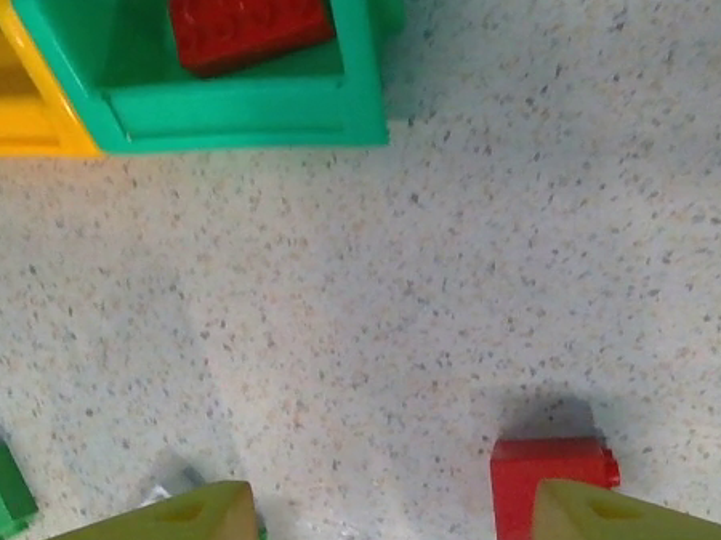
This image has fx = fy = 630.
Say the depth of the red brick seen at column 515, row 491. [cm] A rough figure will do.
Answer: 21 centimeters
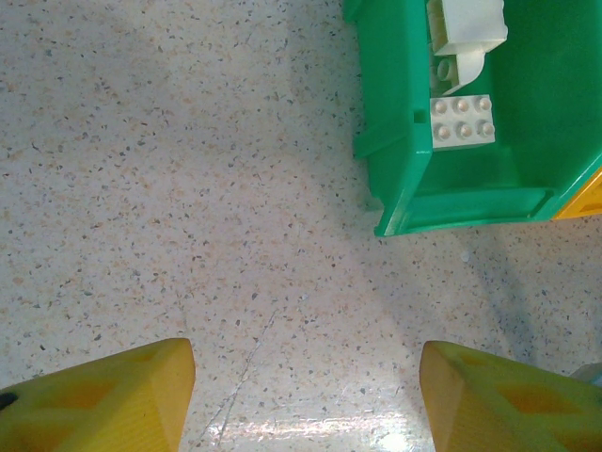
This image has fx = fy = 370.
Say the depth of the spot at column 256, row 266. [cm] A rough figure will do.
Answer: 23 centimeters
